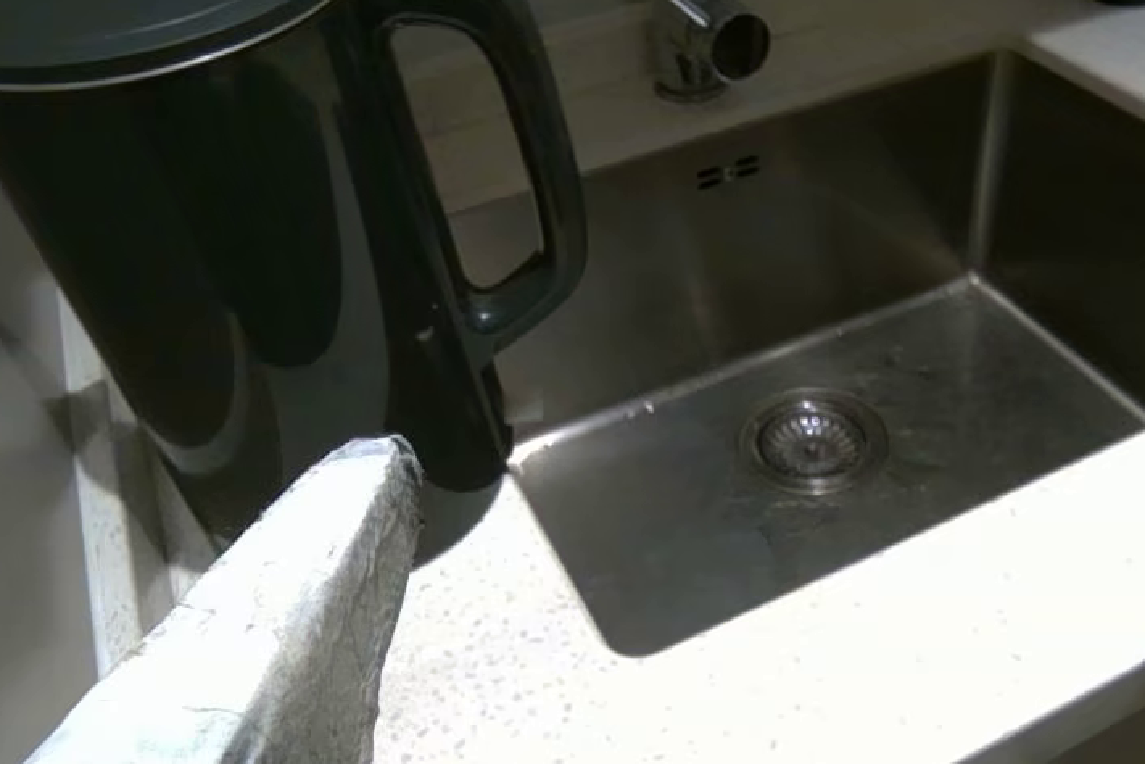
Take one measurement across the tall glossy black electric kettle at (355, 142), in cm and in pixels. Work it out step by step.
Actual size ≈ 19.0 cm
Endpoints: (83, 329), (535, 20)
Size in pixels = √((535 - 83)² + (329 - 20)²) = 548 px
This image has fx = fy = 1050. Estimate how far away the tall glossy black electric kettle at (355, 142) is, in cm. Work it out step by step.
Depth = focal length · actual size / size in pixels = 1050 · 19.0 / 548 = 36.4 cm
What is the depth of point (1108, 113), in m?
0.745
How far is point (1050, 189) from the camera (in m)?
0.826
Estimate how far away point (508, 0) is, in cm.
34.5
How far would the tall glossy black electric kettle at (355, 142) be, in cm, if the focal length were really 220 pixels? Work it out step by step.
Depth = focal length · actual size / size in pixels = 220 · 19.0 / 548 = 7.6 cm
